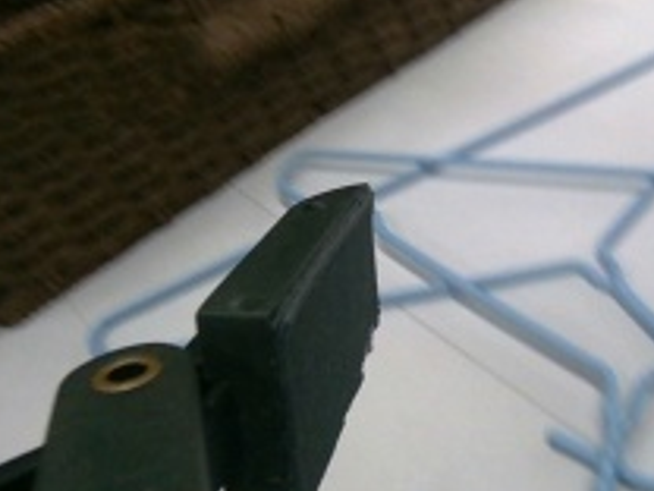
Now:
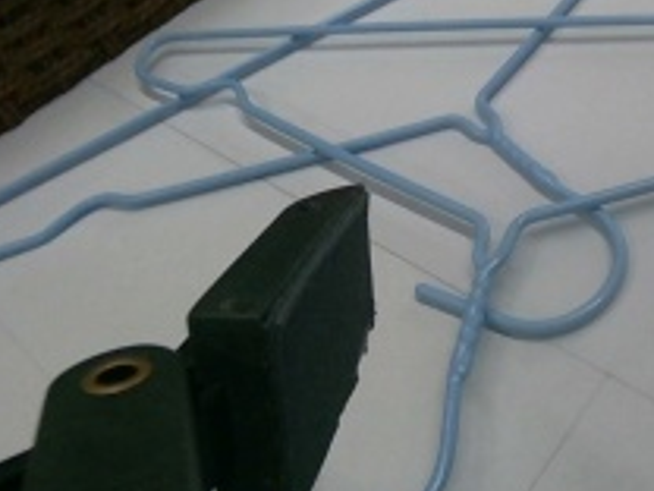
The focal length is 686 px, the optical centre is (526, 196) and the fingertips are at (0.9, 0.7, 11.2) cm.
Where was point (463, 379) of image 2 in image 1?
out of view
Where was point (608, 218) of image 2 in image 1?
out of view
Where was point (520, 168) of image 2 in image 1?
[642, 322]
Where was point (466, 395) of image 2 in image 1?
out of view
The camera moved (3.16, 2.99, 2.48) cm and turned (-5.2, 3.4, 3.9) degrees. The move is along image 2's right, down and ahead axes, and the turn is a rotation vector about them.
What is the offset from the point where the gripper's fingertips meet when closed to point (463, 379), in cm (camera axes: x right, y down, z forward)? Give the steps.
Same point in image 1: out of view, so can't triangulate
Estimated depth ≈ 18.4 cm
Right of the camera = (x - centre x) × depth / focal length = (463 - 526) × 18.4 / 686 = -1.7 cm
Down from the camera = (y - centre y) × depth / focal length = (379 - 196) × 18.4 / 686 = 4.9 cm
Offset = (right, down, depth) - fingertips = (-1.7, 4.9, 18.4) - (0.9, 0.7, 11.2) = (-2.6, 4.2, 7.2) cm
If I closed now, would that point be between the fingertips? no
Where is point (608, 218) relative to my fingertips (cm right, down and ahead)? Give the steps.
Same point in image 1: out of view, so can't triangulate
Estimated depth ≈ 21.0 cm
Right of the camera = (x - centre x) × depth / focal length = (608 - 526) × 21.0 / 686 = 2.5 cm
Down from the camera = (y - centre y) × depth / focal length = (218 - 196) × 21.0 / 686 = 0.7 cm
Offset = (right, down, depth) - fingertips = (2.5, 0.7, 21.0) - (0.9, 0.7, 11.2) = (1.6, 0.0, 9.8) cm
If I closed now, would that point be between the fingertips? no
